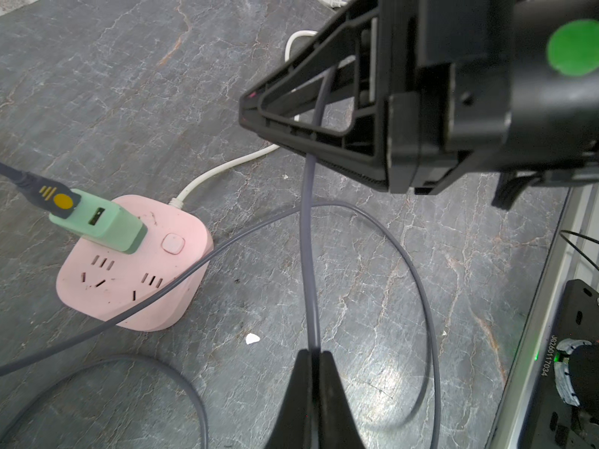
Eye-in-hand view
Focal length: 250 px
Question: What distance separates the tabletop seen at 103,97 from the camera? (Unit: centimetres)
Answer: About 29.8 centimetres from the camera.

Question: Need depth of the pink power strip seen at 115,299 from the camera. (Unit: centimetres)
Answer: Around 20.4 centimetres.

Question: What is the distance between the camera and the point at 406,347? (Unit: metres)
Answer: Close to 0.245 metres.

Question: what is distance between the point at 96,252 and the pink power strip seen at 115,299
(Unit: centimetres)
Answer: approx 4.1 centimetres

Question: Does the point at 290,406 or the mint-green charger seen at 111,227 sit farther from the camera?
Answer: The mint-green charger seen at 111,227 is the more distant one.

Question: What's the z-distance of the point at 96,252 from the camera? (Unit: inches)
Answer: It's about 8.4 inches away.

